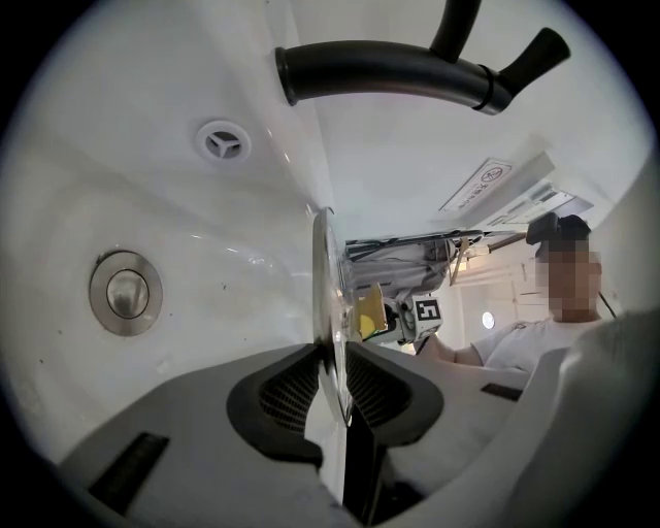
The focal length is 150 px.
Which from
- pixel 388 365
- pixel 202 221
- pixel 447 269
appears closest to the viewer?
pixel 388 365

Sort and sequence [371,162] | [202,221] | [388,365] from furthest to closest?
[371,162]
[202,221]
[388,365]

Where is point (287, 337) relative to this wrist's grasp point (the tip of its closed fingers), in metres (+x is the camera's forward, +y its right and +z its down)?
(0.174, -0.093, 0.091)

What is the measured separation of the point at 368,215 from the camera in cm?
44.6

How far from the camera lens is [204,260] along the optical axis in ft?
0.464

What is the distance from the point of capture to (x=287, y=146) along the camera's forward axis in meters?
0.092

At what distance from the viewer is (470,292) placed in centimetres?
412.4

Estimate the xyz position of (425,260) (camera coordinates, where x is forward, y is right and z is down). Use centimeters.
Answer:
(84.2, 56.6, -2.7)

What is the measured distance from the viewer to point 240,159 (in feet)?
0.248

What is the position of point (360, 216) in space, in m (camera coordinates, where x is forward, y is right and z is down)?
(0.447, 0.090, -0.146)

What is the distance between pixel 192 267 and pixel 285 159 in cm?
13.7

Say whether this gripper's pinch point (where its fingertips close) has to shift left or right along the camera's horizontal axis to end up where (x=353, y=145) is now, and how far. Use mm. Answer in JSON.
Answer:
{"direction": "right", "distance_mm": 29}

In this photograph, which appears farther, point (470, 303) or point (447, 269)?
point (470, 303)

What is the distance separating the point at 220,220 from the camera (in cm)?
13.1

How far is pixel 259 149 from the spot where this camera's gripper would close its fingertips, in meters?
0.136

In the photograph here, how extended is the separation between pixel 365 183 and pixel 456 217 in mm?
452

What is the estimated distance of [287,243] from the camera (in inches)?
8.51

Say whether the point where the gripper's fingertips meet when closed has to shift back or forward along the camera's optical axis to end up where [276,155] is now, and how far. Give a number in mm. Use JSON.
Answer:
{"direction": "back", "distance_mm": 24}

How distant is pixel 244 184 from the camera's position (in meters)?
0.099

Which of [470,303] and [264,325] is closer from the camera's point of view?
[264,325]

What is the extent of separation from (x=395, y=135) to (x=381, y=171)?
8.5cm

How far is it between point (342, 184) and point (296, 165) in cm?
22.4

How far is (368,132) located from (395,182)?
0.151 m

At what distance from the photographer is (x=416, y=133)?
19.1 centimetres

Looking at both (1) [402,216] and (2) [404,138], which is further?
(1) [402,216]

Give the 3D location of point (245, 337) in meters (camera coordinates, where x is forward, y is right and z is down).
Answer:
(0.188, -0.117, 0.101)

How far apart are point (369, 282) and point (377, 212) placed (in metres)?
0.520
